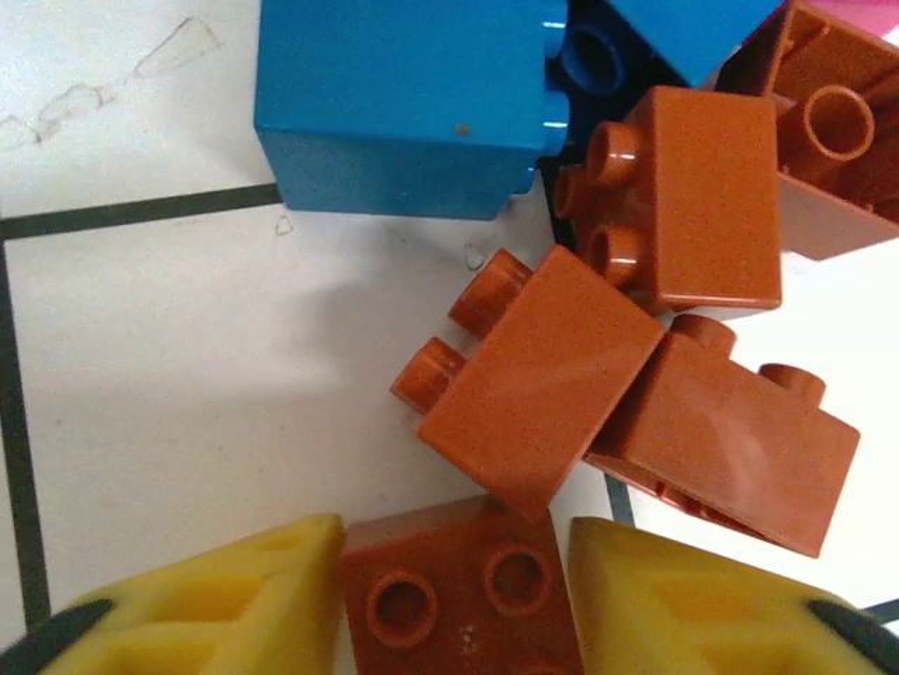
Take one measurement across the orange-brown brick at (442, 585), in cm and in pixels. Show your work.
True size: about 3.2 cm
Opposite edges: (343, 585), (565, 585)
Apparent size = 565 - 343 = 222 px
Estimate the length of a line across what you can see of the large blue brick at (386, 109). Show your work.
True size: about 4.2 cm
Opposite edges: (256, 109), (566, 109)
Apparent size = 566 - 256 = 310 px
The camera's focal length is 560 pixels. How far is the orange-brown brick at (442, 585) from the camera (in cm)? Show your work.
Distance from the camera = focal length * true size / apparent size = 560 * 3.2 / 222 = 8.1 cm
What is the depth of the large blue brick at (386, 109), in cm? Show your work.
Distance from the camera = focal length * true size / apparent size = 560 * 4.2 / 310 = 7.6 cm
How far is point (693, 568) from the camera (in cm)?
7.1
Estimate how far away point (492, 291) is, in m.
0.077
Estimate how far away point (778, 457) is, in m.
0.075
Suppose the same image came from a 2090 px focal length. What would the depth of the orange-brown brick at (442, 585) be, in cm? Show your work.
Distance from the camera = focal length * true size / apparent size = 2090 * 3.2 / 222 = 30.1 cm
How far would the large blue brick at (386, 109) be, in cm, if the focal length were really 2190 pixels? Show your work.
Distance from the camera = focal length * true size / apparent size = 2190 * 4.2 / 310 = 29.7 cm
